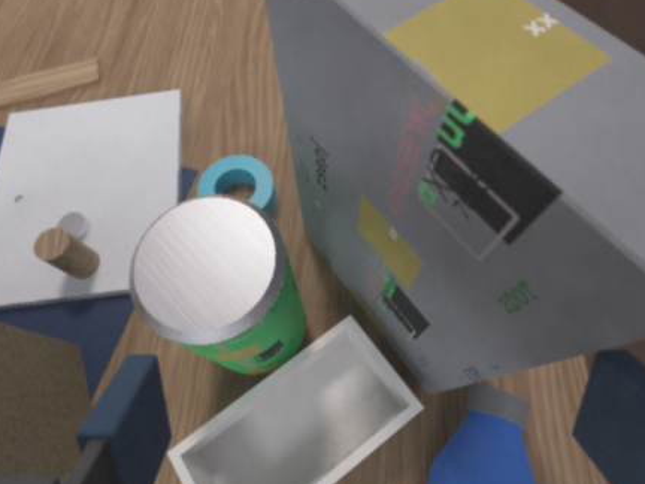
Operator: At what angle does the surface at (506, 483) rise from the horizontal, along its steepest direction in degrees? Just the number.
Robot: 24
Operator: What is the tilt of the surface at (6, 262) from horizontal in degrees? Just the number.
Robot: 0
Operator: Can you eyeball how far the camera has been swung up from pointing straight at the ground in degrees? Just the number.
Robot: 24
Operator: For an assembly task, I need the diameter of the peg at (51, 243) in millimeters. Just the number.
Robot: 23
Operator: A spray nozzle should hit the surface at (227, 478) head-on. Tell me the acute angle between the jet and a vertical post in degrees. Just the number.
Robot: 0
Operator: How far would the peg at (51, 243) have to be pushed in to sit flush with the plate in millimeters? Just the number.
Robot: 38
